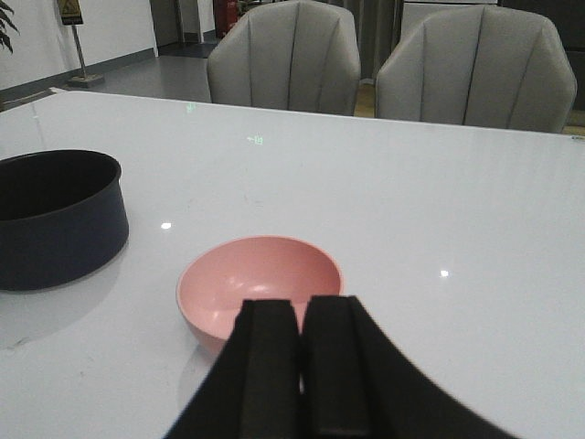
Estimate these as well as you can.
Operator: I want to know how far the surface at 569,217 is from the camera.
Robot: Maybe 22.2 inches.
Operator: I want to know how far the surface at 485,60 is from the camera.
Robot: Maybe 47.5 inches.
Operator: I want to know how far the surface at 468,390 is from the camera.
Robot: Maybe 13.6 inches.
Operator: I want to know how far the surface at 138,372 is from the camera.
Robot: Maybe 14.2 inches.
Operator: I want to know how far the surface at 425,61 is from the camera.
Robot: Maybe 48.6 inches.
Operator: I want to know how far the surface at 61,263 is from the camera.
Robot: Maybe 17.5 inches.
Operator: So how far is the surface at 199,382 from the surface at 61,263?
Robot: I'd say 7.7 inches.
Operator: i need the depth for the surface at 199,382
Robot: It's about 13.9 inches away.
